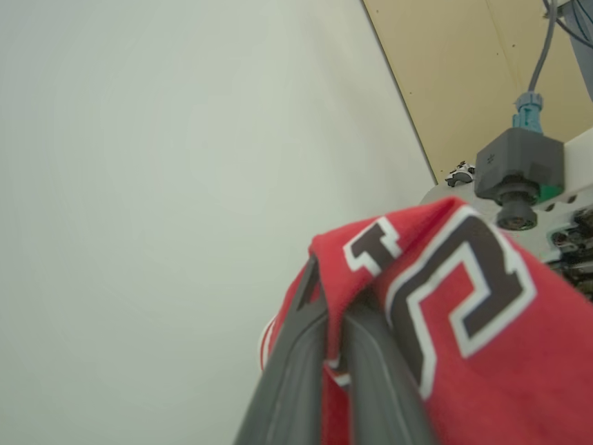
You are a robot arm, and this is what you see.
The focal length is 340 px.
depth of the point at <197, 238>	84 cm
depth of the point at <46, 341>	60 cm
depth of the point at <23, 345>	58 cm
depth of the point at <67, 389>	60 cm
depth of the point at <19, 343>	58 cm
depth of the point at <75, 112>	74 cm
